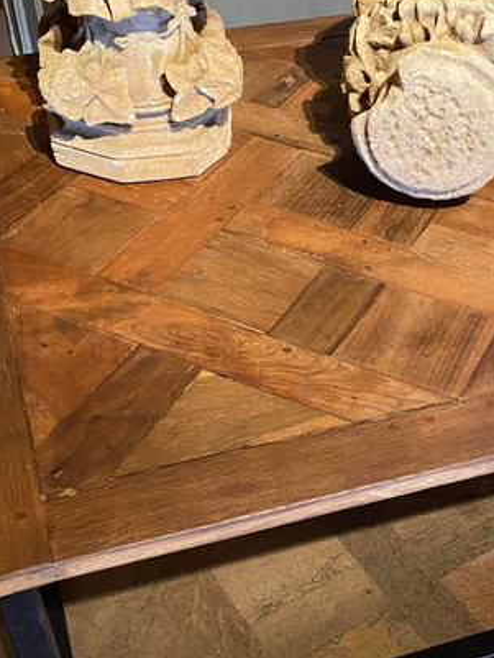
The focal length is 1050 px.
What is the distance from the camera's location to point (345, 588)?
179cm

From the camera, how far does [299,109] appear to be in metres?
1.93

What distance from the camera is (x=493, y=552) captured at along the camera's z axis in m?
1.84

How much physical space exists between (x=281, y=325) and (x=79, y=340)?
279 mm

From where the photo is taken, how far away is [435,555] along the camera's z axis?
6.02 ft

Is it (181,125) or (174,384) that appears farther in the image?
(181,125)

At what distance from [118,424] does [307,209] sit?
54cm

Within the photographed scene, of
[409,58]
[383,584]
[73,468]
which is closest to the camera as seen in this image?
[73,468]

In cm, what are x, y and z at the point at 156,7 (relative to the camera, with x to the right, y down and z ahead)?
(-13, -46, 158)

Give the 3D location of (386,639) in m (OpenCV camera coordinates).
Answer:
(0.23, 0.52, 1.71)

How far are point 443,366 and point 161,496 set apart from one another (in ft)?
1.39

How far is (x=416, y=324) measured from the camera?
1.47 meters

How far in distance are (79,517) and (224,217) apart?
63 centimetres

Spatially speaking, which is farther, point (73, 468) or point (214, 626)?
point (214, 626)

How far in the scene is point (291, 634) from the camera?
1.72m

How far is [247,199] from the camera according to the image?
1.72m

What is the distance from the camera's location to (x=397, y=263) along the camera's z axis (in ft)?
5.18

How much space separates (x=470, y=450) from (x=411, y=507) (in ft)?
2.23

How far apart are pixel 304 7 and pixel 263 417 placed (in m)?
1.81

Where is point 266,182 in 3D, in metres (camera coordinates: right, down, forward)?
(0.03, -0.24, 1.76)

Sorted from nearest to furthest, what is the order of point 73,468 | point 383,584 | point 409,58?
point 73,468 < point 409,58 < point 383,584

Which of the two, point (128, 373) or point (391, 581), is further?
point (391, 581)

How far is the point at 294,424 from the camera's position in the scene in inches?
52.0
